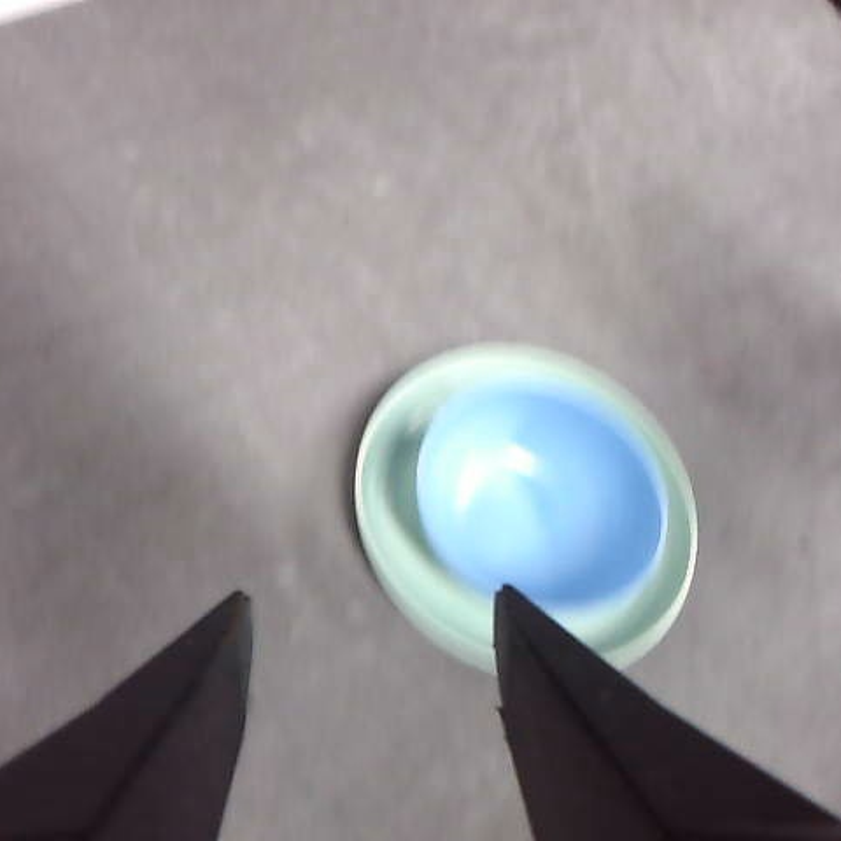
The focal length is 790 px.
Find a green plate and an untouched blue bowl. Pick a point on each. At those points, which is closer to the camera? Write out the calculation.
Green plate: at (451, 612), depth ≈ 43.8 cm
Untouched blue bowl: at (540, 489), depth ≈ 48.2 cm
Compare the depths: 43.8 < 48.2
Answer: green plate
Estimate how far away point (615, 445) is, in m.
0.461
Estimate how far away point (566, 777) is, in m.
0.089
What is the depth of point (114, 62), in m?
0.601
